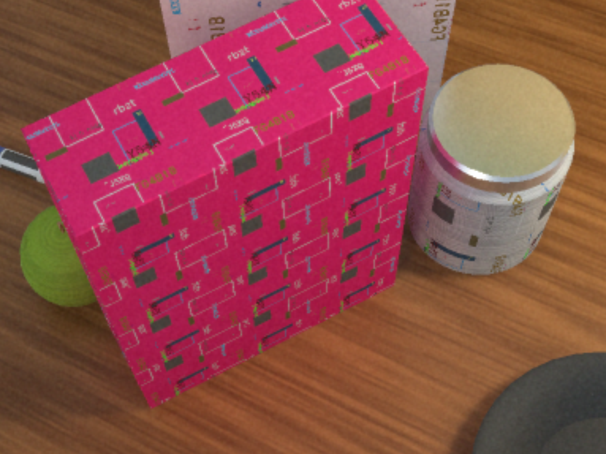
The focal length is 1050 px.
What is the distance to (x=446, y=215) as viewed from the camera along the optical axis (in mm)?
599

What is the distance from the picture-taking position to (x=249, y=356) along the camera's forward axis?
2.047 ft

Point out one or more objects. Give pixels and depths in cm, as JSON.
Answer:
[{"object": "jar", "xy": [489, 166], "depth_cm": 55.8}]

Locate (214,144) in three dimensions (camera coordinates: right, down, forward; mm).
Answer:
(-37, -34, 436)

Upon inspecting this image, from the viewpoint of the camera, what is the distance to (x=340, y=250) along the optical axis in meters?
0.565

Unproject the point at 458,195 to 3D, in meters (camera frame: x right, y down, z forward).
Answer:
(0.082, -0.017, 0.574)

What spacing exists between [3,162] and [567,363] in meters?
0.374

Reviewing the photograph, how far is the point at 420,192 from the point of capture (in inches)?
24.12

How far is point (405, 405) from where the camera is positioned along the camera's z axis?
0.614 meters

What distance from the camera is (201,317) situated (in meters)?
0.543

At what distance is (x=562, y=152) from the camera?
56.2 centimetres

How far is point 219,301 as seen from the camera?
0.538 m
